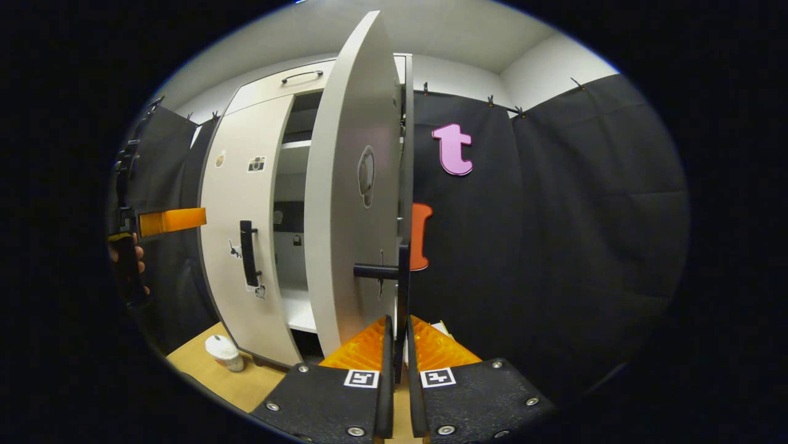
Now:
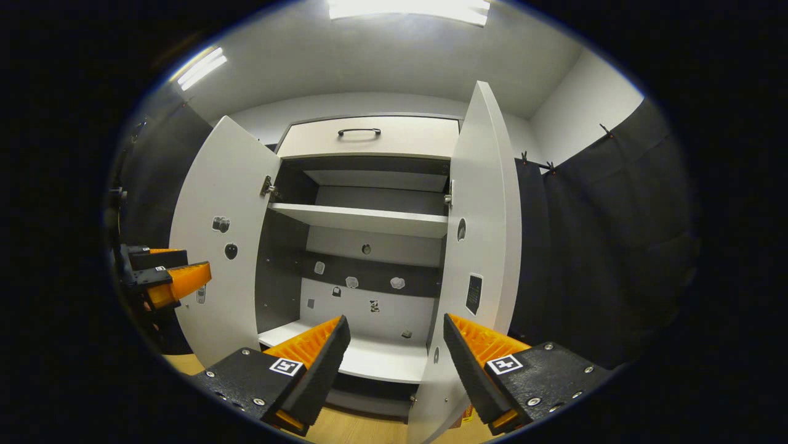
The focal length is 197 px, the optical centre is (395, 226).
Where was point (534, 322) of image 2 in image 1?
[507, 270]
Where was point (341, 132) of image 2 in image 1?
[285, 80]
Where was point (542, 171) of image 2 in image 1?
[510, 115]
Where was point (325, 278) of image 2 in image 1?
[285, 227]
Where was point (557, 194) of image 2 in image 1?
[527, 137]
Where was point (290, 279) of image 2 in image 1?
hidden
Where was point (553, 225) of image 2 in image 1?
[524, 165]
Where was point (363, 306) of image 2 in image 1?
hidden
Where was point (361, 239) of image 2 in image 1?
hidden
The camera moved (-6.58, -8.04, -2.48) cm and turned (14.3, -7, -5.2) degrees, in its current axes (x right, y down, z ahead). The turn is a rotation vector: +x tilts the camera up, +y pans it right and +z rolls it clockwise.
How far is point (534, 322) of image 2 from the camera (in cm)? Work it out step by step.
Match in image 1: (507, 270)
Lens distortion: too large to triangulate
Depth ~ 69.0 cm
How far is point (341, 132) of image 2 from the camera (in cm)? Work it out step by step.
Match in image 1: (285, 80)
Lens distortion: too large to triangulate
Depth ~ 49.2 cm
